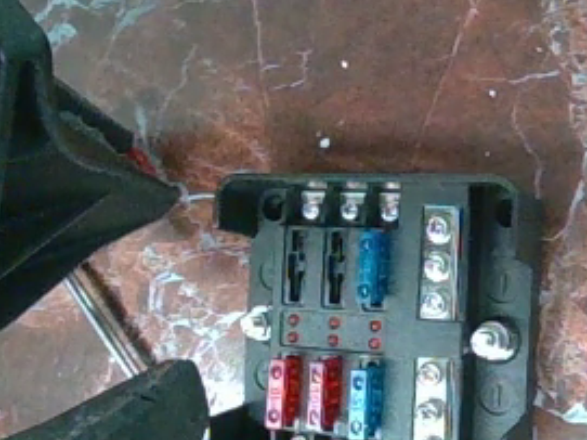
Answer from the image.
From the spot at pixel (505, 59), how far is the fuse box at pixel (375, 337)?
roughly 8.8 cm
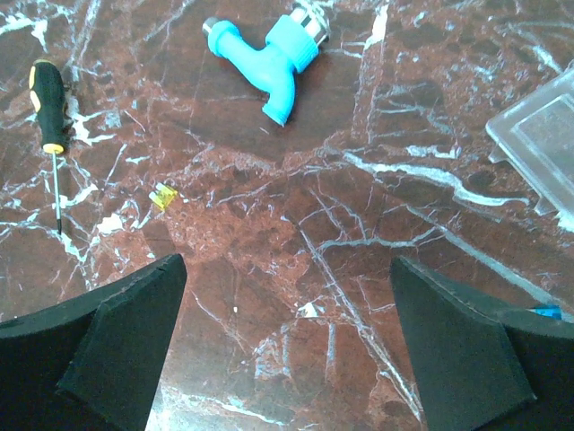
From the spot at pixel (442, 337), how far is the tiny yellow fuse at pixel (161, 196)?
roughly 23.6 cm
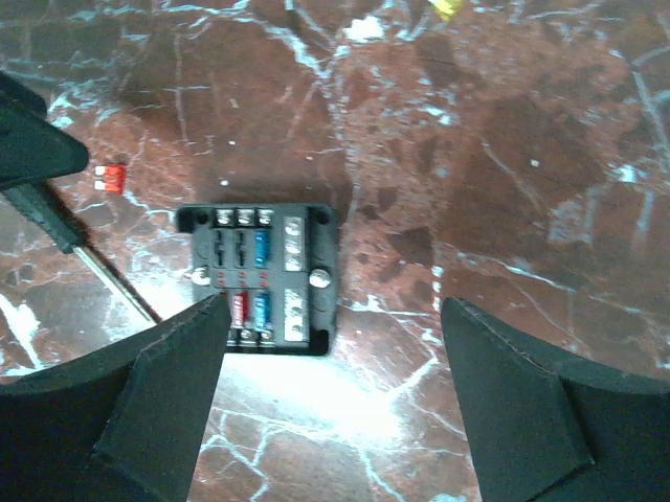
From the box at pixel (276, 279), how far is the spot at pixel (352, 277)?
roughly 4.8 cm
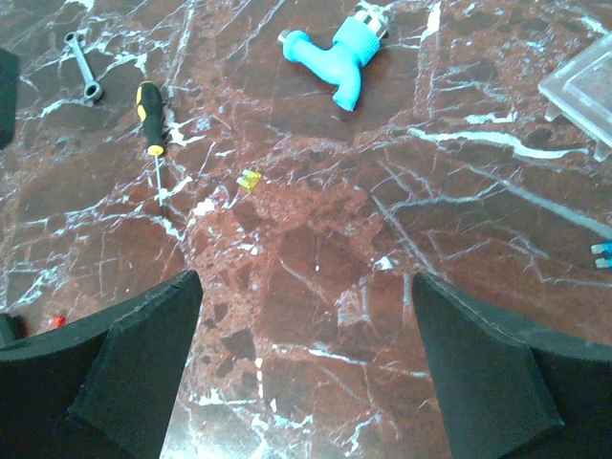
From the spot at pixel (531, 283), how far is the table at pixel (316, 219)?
roughly 15.9 cm
